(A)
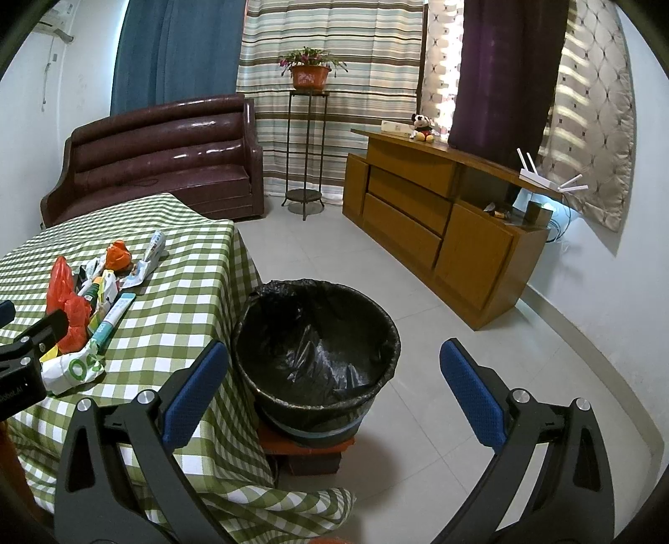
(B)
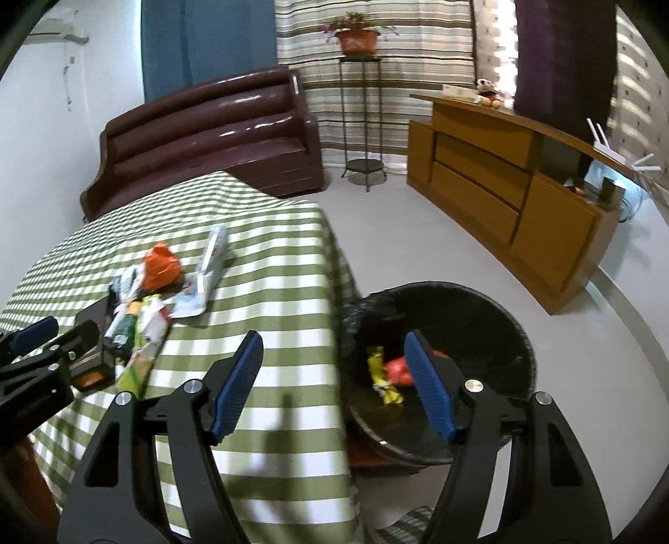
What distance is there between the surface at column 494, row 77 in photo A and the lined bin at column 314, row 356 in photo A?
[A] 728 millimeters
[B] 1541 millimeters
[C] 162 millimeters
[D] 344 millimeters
[B]
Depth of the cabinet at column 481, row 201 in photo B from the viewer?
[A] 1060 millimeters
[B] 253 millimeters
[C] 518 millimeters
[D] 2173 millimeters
[A]
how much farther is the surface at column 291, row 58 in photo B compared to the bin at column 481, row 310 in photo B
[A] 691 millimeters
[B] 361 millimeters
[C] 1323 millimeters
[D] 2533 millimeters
[C]
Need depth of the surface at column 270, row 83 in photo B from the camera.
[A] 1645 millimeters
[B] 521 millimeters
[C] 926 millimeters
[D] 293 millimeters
[A]
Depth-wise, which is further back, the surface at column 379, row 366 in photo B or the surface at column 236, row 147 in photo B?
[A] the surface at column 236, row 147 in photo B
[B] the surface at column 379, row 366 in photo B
[A]
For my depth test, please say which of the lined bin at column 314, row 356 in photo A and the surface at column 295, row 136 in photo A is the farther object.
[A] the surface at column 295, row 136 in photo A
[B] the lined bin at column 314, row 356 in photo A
[A]
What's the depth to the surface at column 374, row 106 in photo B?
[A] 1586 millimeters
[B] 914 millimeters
[A]
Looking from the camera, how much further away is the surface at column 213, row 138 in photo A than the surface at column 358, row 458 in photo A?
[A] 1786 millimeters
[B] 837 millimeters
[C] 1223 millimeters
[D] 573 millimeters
[C]
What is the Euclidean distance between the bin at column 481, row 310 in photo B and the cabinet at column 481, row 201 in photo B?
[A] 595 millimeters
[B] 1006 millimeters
[B]
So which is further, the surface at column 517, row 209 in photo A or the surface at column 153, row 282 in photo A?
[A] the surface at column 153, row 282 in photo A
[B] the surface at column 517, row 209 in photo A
[B]
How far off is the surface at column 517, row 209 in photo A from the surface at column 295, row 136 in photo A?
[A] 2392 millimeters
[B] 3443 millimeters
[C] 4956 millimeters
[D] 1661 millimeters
[D]
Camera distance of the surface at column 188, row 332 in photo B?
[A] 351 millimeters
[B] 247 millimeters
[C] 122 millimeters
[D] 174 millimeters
[D]
